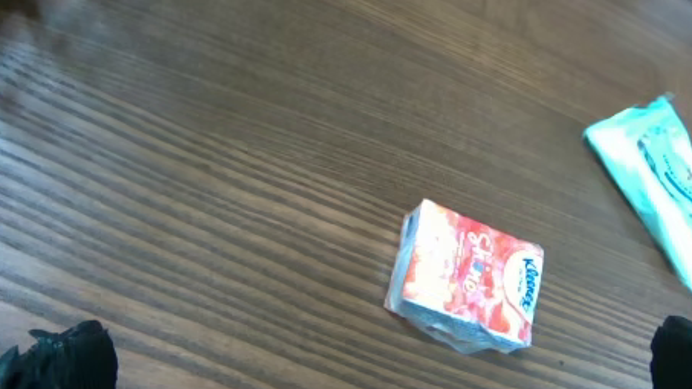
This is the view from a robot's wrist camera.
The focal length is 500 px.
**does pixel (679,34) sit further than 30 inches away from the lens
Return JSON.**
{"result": false}

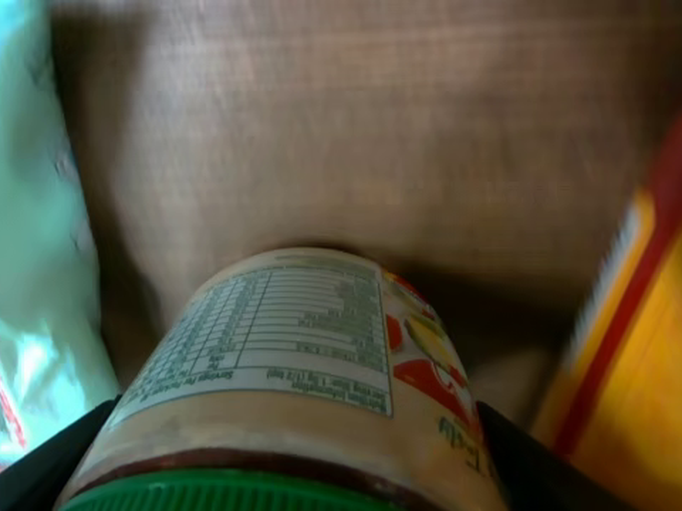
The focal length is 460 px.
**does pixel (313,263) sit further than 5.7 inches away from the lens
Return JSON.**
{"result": false}

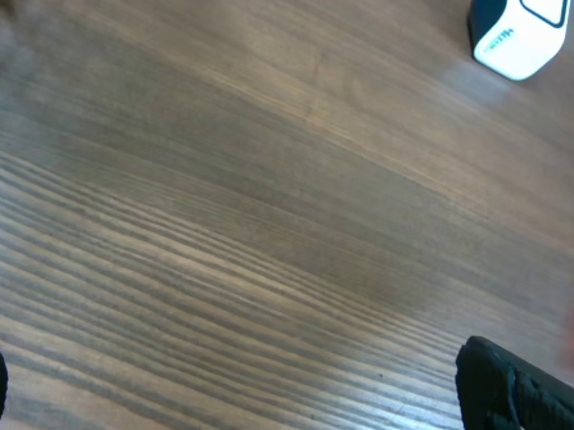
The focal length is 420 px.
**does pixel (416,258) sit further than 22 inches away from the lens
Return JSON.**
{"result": false}

